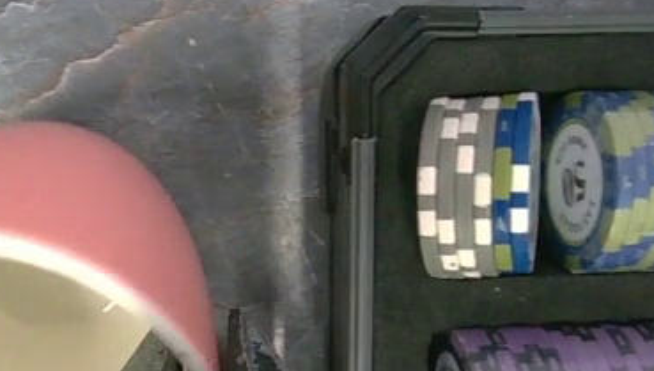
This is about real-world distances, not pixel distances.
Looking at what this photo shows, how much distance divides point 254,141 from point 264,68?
20 millimetres

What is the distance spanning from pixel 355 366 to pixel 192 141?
0.079m

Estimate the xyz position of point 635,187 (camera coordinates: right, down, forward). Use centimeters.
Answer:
(6.0, 0.1, 16.1)

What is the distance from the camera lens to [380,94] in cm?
16.7

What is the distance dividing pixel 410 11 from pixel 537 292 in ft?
0.220

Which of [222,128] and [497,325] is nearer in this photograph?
[497,325]

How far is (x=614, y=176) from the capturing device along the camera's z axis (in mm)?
162

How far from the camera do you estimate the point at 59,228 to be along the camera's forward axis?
0.358 ft

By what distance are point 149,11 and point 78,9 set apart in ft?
0.062

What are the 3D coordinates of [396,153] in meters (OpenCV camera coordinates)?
(0.014, -0.007, 0.168)

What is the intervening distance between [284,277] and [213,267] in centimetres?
2.1

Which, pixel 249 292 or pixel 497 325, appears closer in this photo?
pixel 497 325

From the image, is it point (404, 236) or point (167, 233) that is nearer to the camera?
point (167, 233)

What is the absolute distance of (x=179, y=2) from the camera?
0.206 m

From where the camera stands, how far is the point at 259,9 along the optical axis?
0.210m

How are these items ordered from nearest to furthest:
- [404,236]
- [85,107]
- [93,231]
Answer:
[93,231]
[404,236]
[85,107]

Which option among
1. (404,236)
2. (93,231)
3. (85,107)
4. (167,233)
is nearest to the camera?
(93,231)

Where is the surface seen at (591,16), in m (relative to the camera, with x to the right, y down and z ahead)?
(0.054, -0.035, 0.174)

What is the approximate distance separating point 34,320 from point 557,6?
6.38 inches

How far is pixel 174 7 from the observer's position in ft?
0.676

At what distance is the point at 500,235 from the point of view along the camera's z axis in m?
0.162

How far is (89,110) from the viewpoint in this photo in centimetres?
20.5

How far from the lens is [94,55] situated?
0.669 feet
